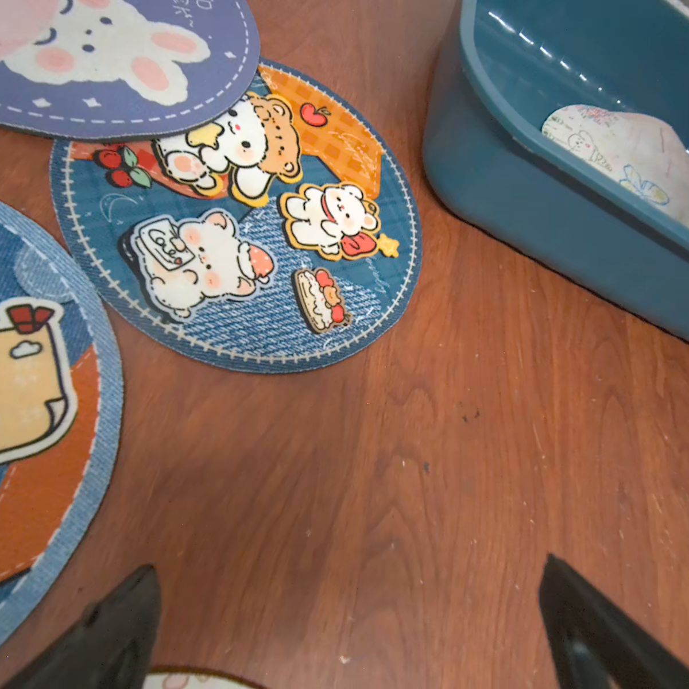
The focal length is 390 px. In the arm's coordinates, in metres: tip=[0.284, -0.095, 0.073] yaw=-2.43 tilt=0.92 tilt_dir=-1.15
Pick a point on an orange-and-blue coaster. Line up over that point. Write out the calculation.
Orange-and-blue coaster: pixel (242, 231)
Going straight down, the gripper lands at: (298, 555)
Offset right in the image ≈ -0.035 m
Offset up in the image ≈ 0.131 m
Image right, in the arm's axes = (cos(yaw), sin(yaw)) = (cos(-2.43), sin(-2.43)) = (-0.757, -0.653)
Image up, in the arm's axes = (-sin(yaw), cos(yaw)) = (0.653, -0.757)
Move = offset right × image right + offset up × image up = -0.035 × (-0.757, -0.653) + 0.131 × (0.653, -0.757) = (0.112, -0.076) m
Goal = tip + move = (0.284, -0.095) + (0.112, -0.076) = (0.396, -0.171) m
Length of the move = √(0.112² + (-0.076)²) = 0.135 m
Already lined up (within 0.02 m)? 0.135 ≥ 0.02, so no
